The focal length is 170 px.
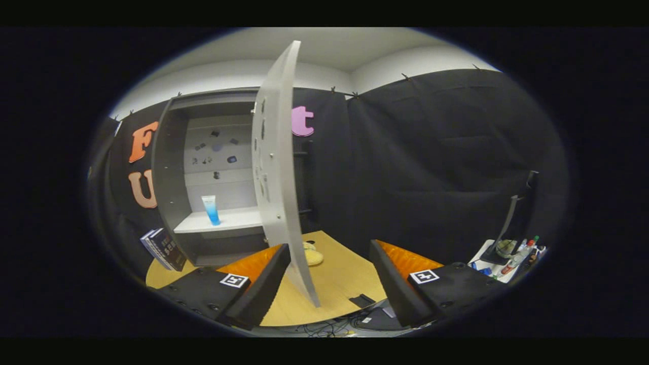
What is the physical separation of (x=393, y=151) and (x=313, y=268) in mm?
936

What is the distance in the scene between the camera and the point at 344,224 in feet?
4.240

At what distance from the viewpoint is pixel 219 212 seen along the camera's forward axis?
67.0cm

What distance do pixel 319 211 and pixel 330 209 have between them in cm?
9.4

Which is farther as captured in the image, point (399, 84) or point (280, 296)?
point (399, 84)

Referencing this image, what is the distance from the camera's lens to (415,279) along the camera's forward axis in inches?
2.78

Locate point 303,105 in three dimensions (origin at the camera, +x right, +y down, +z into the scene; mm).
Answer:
(-177, -702, 1059)

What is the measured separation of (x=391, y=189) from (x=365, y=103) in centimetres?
83.2

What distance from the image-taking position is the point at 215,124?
648 mm

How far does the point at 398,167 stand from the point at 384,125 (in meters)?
0.374

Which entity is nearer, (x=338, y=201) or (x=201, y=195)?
(x=201, y=195)

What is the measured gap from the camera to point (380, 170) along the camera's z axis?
1.116m

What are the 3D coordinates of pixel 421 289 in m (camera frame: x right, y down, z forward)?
(0.048, 0.060, 0.060)

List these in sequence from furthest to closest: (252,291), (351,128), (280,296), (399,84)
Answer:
(351,128), (399,84), (280,296), (252,291)

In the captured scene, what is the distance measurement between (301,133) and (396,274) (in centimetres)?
113.3

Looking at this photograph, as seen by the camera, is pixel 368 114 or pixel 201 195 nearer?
pixel 201 195

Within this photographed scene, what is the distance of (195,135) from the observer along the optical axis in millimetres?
600

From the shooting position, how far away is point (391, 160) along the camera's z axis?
1.038 meters

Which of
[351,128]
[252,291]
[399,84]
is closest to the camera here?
[252,291]

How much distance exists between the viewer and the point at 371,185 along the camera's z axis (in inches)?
46.52

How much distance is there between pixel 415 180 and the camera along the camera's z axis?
0.939m

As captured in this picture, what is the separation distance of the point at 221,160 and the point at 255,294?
2.731 ft

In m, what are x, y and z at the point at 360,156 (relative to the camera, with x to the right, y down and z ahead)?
(0.247, -0.281, 1.226)
